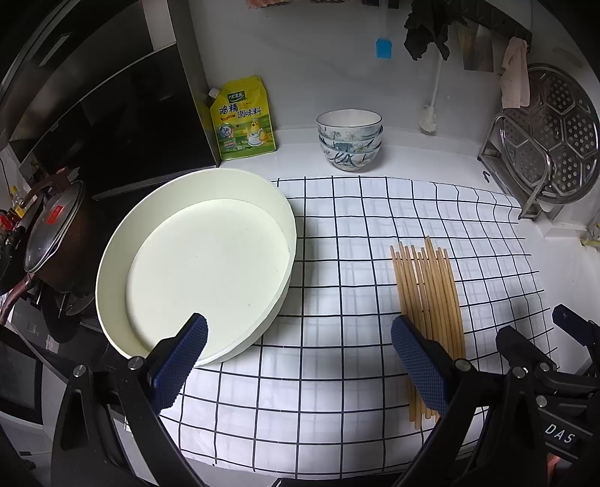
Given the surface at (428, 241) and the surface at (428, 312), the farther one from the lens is the surface at (428, 241).
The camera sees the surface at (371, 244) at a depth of 32 cm.
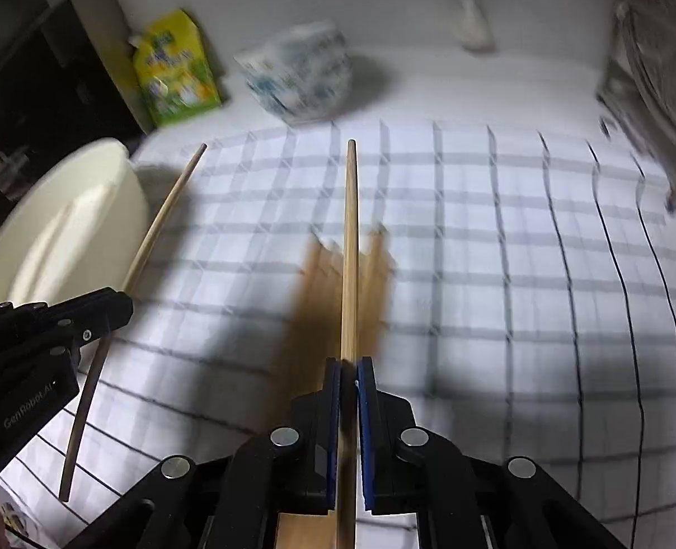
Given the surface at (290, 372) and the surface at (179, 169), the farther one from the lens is the surface at (179, 169).
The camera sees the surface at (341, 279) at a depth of 23 cm.
